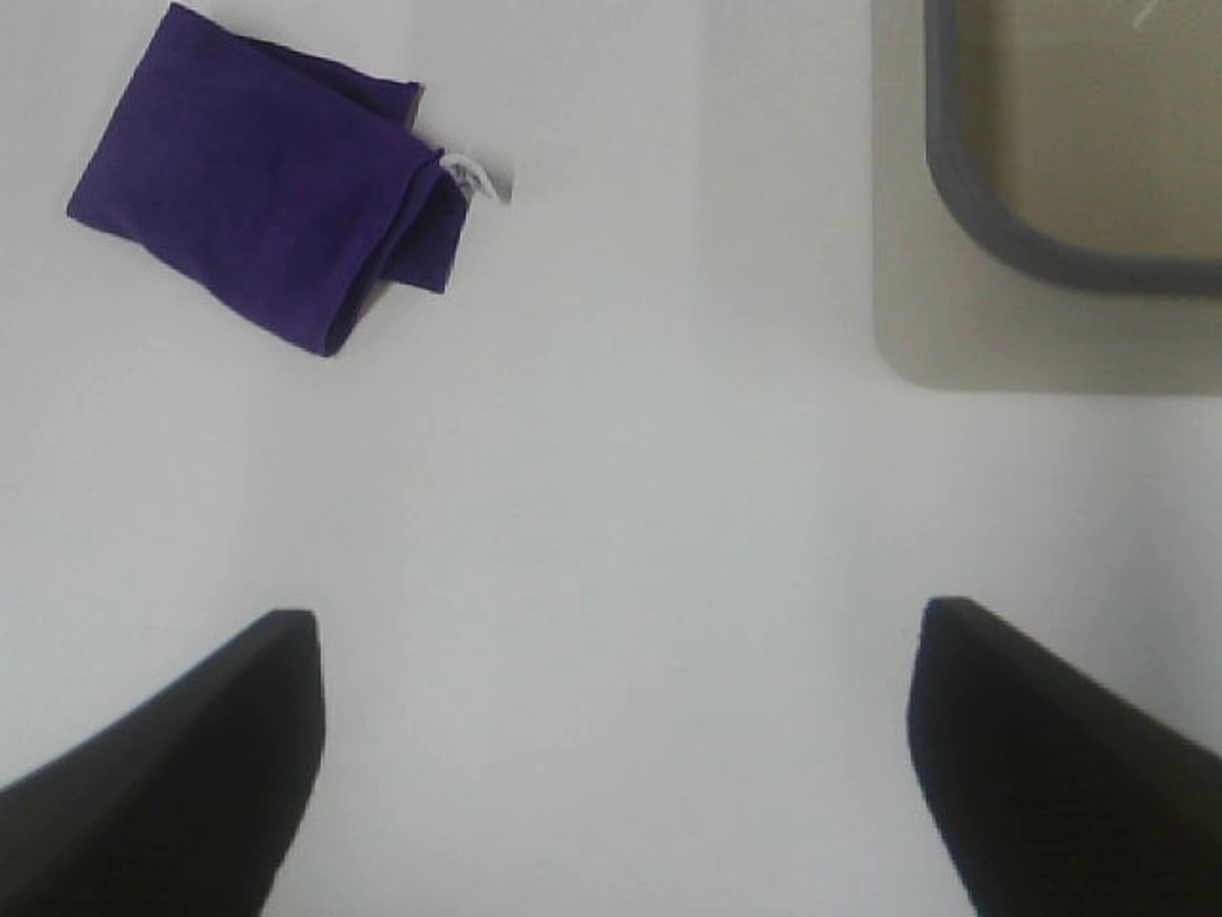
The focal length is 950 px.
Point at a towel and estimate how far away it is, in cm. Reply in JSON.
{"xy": [258, 184], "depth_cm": 49.4}
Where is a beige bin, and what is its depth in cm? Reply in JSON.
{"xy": [993, 354], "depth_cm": 37.1}
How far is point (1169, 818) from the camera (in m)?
0.072
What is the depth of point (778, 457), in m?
0.465
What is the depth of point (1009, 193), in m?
0.478
